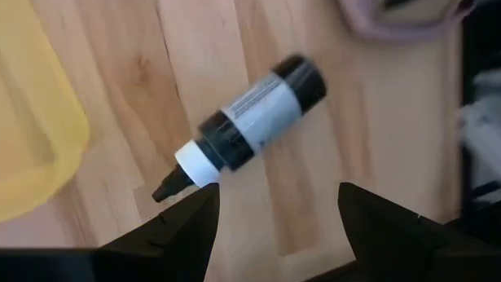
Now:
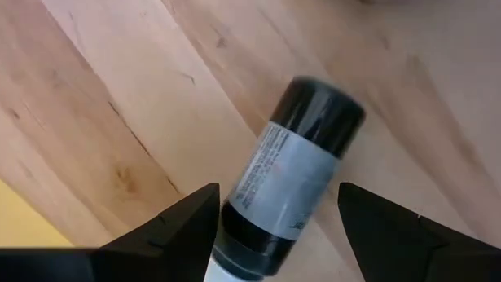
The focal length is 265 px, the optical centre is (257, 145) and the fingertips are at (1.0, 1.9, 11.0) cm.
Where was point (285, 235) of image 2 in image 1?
[253, 146]
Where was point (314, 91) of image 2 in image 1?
[304, 64]
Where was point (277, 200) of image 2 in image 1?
[257, 121]
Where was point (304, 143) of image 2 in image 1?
[287, 93]
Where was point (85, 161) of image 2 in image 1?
[116, 40]
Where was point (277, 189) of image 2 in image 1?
[260, 114]
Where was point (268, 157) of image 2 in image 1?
[262, 92]
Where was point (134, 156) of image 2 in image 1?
[156, 54]
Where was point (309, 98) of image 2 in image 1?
[300, 67]
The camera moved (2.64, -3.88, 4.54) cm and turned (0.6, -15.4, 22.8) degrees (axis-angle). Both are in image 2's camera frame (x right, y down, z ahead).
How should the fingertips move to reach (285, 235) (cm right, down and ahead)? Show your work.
Match in image 1: (253, 146)
Lens distortion: small
Corrected for the turn = (253, 146) rotated by (-0.6, 15.4, -22.8) degrees = (325, 136)
Shift in y = 136 - 235 = -99 px
Pixels from centre = 136 - 145 = -9 px
Depth = (focal length * move down - pixels from centre * move ahead) / shift = (265 * (-3.88) - (-9) * 4.54) / (-99) = (-1028.2 - (-40.86)) / (-99) = -987.34 / (-99) = 10.0 cm
Right of the camera = (x - centre x) * depth / focal length = (285 - 257) * 10.0 / 265 = 1.1 cm
Down from the camera = (y - centre y) * depth / focal length = (235 - 145) * 10.0 / 265 = 3.4 cm
Offset = (right, down, depth) - fingertips = (1.1, 3.4, 10.0) - (1.0, 1.9, 11.0) = (0.1, 1.5, -1.0) cm
Is that point where the fingertips would close? maybe
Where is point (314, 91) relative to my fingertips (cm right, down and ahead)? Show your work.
Match in image 1: (304, 64)
Lens distortion: small
Corrected for the turn = (304, 64) rotated by (-0.6, 15.4, -22.8) degrees = (342, 34)
Shift in y = 34 - 91 = -57 px
Pixels from centre = 34 - 145 = -111 px
Depth = (focal length * move down - pixels from centre * move ahead) / shift = (265 * (-3.88) - (-111) * 4.54) / (-57) = (-1028.2 - (-503.94)) / (-57) = -524.26 / (-57) = 9.2 cm
Right of the camera = (x - centre x) * depth / focal length = (314 - 257) * 9.2 / 265 = 2.0 cm
Down from the camera = (y - centre y) * depth / focal length = (91 - 145) * 9.2 / 265 = -1.9 cm
Offset = (right, down, depth) - fingertips = (2.0, -1.9, 9.2) - (1.0, 1.9, 11.0) = (1.0, -3.8, -1.8) cm
Is that point where the fingertips would close? no
